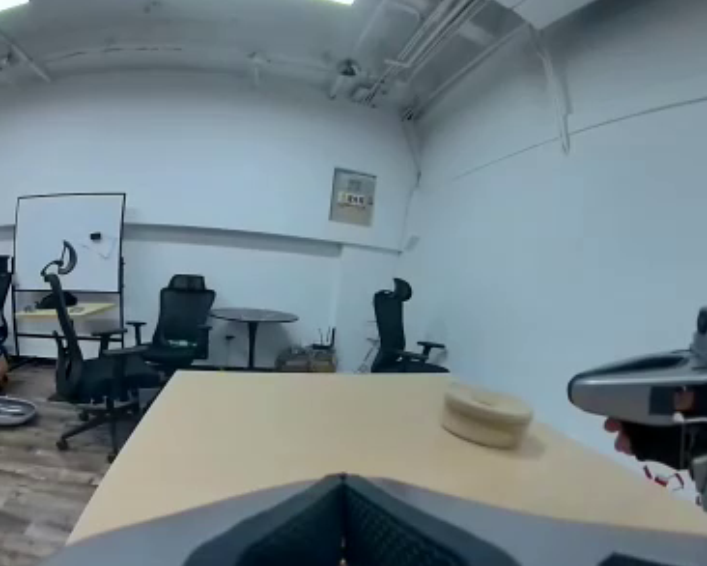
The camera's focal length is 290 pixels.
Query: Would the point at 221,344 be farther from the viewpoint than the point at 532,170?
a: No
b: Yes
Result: b
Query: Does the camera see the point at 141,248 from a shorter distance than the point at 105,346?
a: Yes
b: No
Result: b
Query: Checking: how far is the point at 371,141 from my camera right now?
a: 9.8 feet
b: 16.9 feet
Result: a
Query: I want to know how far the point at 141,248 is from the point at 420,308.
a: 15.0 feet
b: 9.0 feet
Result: b
